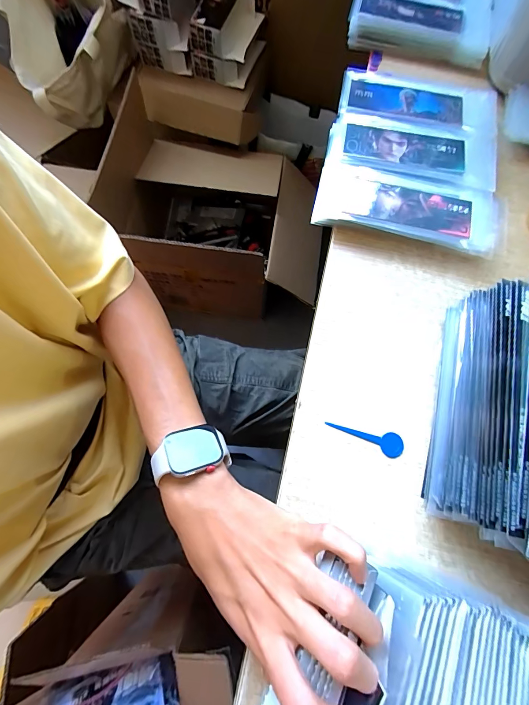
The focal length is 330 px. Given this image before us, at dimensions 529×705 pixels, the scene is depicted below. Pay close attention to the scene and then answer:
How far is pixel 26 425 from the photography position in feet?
0.87

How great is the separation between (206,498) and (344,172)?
362 millimetres

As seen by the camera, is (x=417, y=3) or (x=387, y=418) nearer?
(x=387, y=418)

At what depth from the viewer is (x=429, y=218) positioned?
34.7 cm

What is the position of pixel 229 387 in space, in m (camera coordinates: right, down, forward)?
(-0.052, 0.051, 0.495)

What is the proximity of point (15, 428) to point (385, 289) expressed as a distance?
361 mm

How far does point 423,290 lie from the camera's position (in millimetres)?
359

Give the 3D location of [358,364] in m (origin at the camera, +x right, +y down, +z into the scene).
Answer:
(0.095, 0.012, 0.338)

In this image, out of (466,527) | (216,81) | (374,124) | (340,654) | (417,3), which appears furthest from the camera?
(216,81)

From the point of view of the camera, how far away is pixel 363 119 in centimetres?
39.1

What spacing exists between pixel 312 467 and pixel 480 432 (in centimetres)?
14.0

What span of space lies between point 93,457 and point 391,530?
0.34 m

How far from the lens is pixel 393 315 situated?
1.152 feet

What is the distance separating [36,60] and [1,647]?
145.3 centimetres

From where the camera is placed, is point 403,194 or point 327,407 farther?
point 403,194

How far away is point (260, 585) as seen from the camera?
0.21 metres

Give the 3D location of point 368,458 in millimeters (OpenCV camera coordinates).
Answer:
(97, 98, 310)

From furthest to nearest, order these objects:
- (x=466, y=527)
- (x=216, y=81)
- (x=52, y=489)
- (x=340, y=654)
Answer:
(x=216, y=81) → (x=52, y=489) → (x=466, y=527) → (x=340, y=654)

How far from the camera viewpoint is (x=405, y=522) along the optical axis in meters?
0.29

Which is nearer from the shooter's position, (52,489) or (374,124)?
(52,489)

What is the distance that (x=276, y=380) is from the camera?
19.98 inches

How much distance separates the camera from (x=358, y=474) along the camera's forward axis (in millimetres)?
307

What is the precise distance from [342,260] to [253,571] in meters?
0.30
